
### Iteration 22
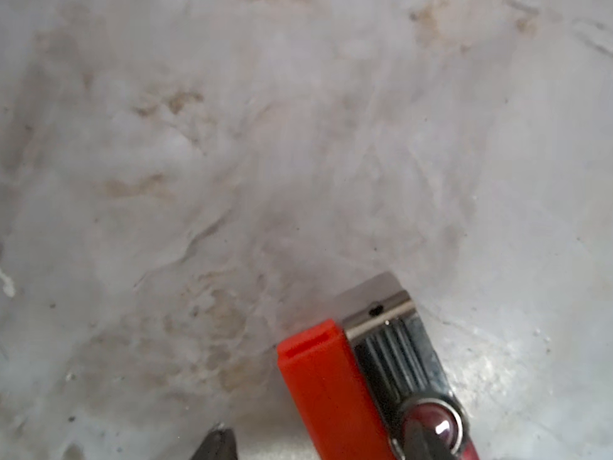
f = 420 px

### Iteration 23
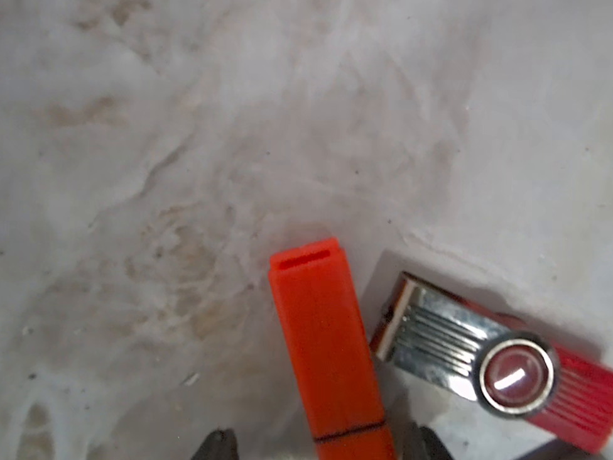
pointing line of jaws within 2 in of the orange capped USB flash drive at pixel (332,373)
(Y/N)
Y.

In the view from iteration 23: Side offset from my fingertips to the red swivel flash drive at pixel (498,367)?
For the red swivel flash drive at pixel (498,367): 1.4 in right.

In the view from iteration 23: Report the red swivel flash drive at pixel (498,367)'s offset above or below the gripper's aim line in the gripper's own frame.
Target offset 0.8 in up.

